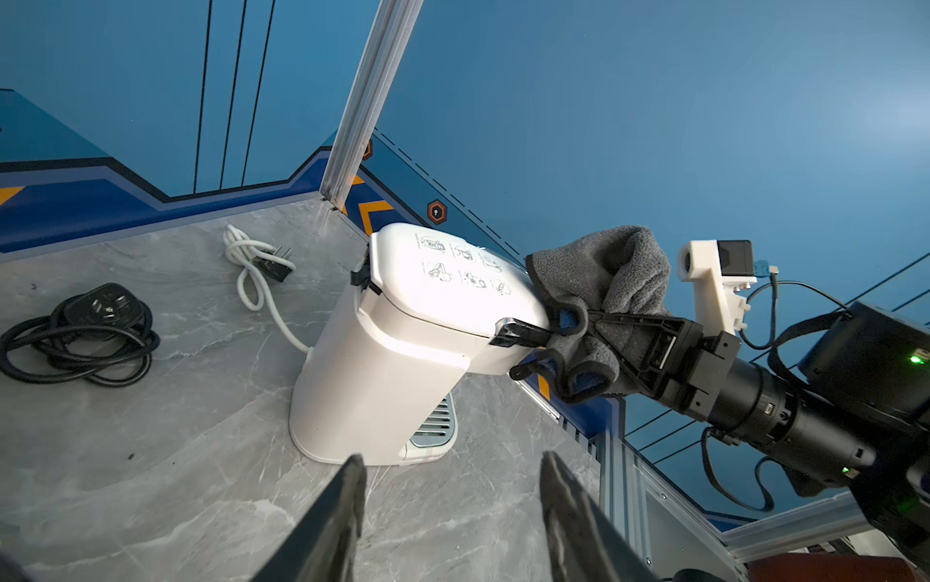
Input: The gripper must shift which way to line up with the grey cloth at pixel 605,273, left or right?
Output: Right
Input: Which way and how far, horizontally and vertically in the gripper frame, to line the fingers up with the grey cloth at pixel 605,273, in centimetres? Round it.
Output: 14 centimeters right and 4 centimeters down
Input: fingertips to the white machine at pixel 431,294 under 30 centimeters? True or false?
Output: True
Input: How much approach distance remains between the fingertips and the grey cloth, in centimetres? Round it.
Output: About 21 centimeters
